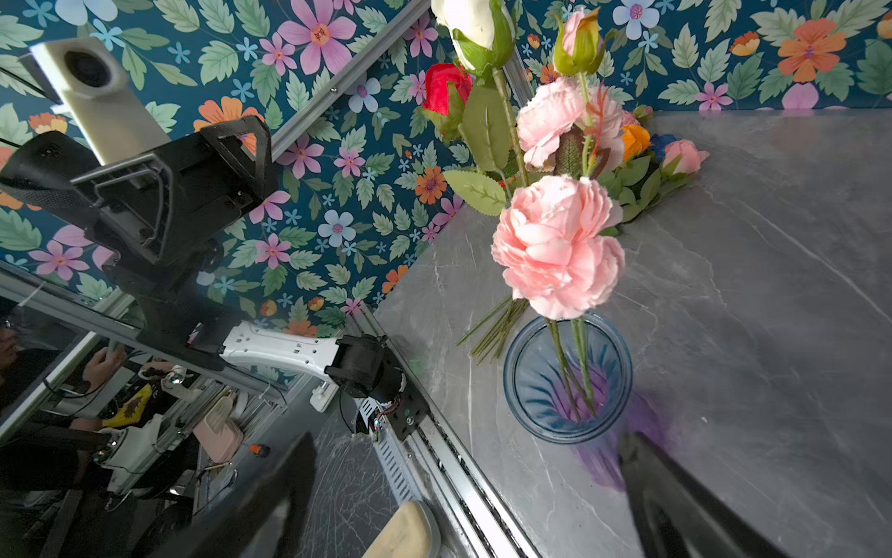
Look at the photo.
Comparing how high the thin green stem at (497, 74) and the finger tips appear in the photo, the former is higher.
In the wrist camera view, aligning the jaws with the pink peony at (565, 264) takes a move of 0.05 m to the right and 0.02 m up.
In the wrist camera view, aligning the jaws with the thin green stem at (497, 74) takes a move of 0.02 m to the right and 0.10 m up.
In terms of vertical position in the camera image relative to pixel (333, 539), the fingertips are further up.
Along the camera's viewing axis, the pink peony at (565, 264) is 0.16 m out.
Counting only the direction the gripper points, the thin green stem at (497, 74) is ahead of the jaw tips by 0.18 m.
